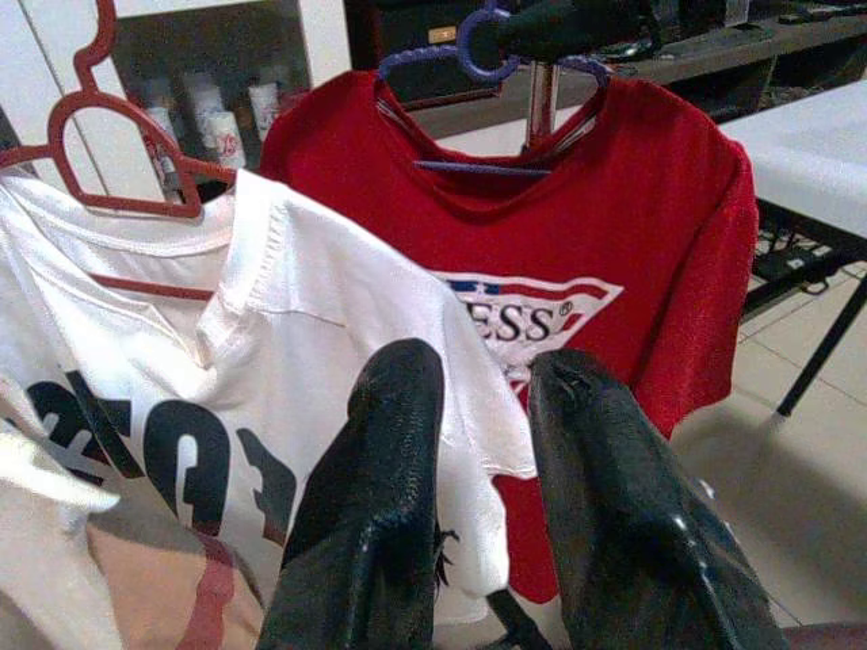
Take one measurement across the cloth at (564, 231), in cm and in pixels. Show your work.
True size ~ 37.8 cm
Endpoints: (264, 145), (745, 284)
Size in pixels = sqrt((745 - 264)**2 + (284 - 145)**2) = 501 px
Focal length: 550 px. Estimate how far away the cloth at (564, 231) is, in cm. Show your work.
Distance = focal length * true size / size in pixels = 550 * 37.8 / 501 = 41.5 cm
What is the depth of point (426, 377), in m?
0.087
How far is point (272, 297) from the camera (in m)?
0.295
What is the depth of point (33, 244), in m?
0.318
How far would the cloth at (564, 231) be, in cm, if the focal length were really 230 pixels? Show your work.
Distance = focal length * true size / size in pixels = 230 * 37.8 / 501 = 17.4 cm
